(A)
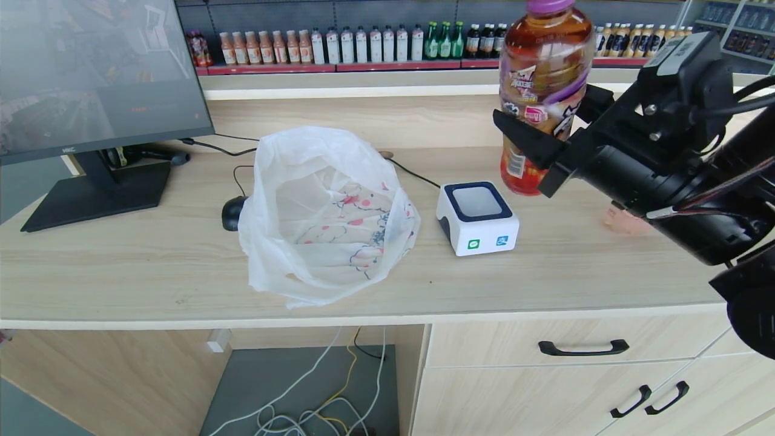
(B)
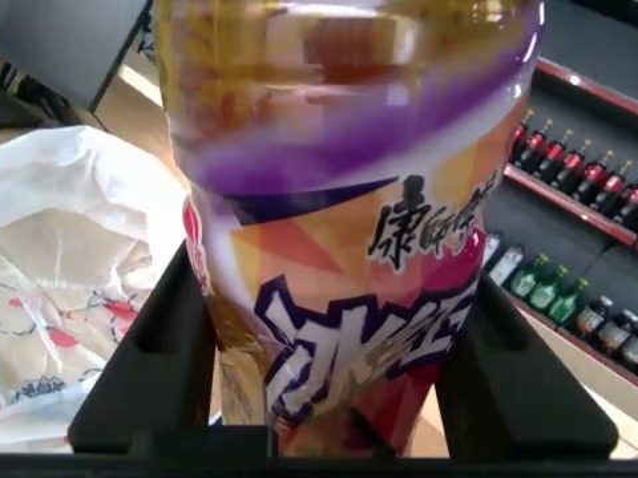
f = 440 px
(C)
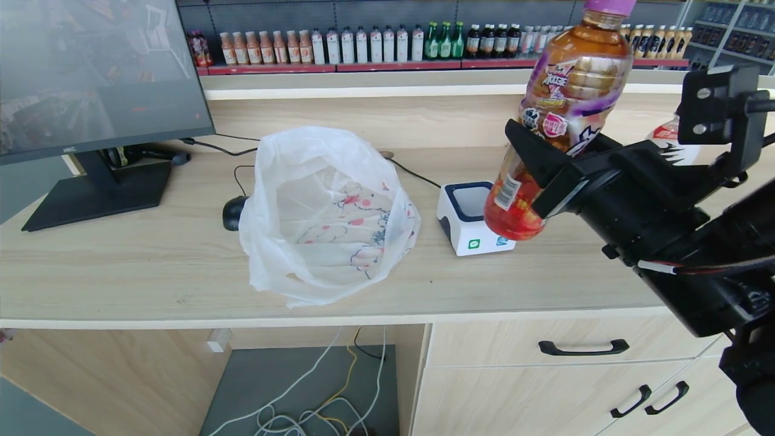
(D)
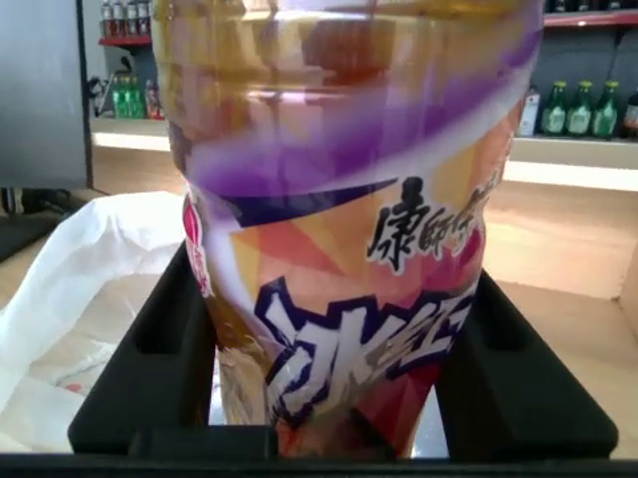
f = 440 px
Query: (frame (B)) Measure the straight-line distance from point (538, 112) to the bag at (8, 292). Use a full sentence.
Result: The real-world distance between point (538, 112) and the bag at (8, 292) is approximately 195.4cm.
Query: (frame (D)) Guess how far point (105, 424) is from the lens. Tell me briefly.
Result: The camera is separated from point (105, 424) by 6.2cm.
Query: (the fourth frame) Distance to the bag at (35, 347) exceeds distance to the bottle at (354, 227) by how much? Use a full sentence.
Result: Along the optical axis, the bag at (35, 347) lies beyond the bottle at (354, 227) by 32.0cm.
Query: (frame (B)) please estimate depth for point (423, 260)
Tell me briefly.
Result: Measured from the camera, point (423, 260) is 7.3cm away.
